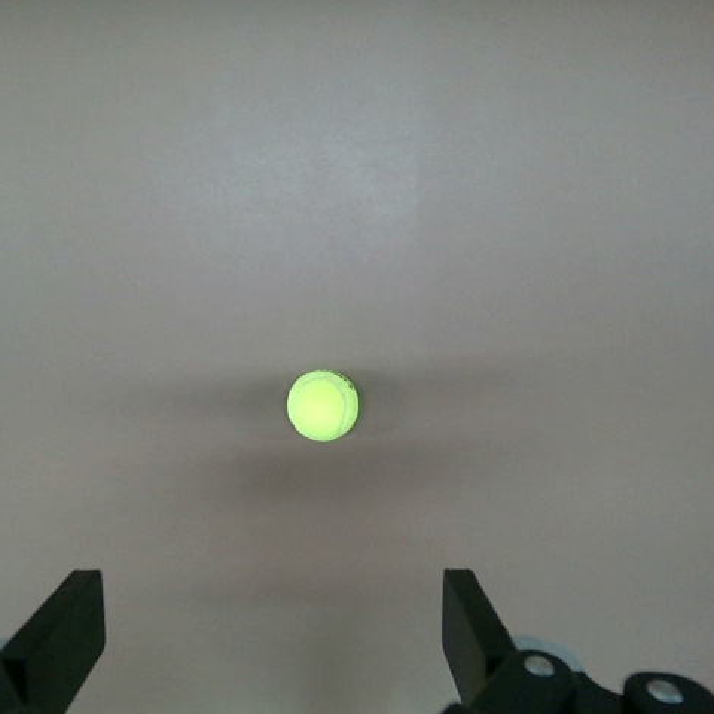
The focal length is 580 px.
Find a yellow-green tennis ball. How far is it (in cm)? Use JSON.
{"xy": [325, 400], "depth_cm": 48.6}
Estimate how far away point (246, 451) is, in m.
0.58
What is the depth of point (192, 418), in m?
0.57
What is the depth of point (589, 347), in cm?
54.4
